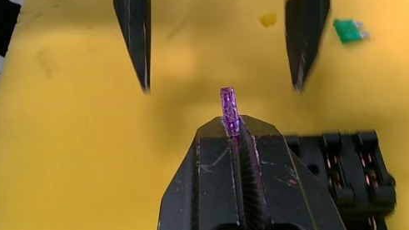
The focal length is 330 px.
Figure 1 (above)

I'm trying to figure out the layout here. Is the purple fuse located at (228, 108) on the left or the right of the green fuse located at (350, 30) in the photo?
left
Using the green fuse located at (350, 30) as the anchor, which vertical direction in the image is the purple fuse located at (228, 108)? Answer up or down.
down
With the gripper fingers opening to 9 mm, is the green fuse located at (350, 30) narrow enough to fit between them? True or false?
false
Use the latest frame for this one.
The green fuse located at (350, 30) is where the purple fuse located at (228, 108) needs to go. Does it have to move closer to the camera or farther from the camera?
farther
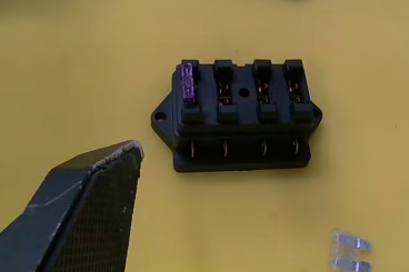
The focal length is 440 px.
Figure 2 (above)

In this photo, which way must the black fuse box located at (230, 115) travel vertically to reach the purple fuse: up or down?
up
